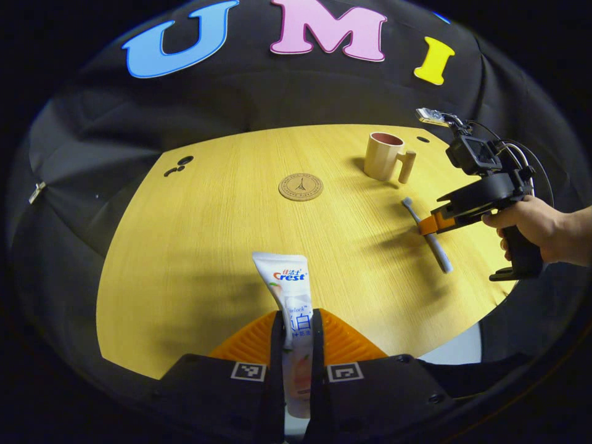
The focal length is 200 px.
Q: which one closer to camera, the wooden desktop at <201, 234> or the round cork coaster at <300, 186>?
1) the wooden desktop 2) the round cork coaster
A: 1) the wooden desktop
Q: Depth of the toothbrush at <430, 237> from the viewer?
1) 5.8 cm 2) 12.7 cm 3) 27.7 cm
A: 3) 27.7 cm
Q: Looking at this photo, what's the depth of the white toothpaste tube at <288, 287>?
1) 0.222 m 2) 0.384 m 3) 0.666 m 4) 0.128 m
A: 4) 0.128 m
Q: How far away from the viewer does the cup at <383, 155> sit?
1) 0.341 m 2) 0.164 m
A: 1) 0.341 m
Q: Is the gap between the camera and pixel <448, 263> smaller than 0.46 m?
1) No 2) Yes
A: 2) Yes
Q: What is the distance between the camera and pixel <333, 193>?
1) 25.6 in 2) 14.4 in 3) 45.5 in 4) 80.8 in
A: 2) 14.4 in
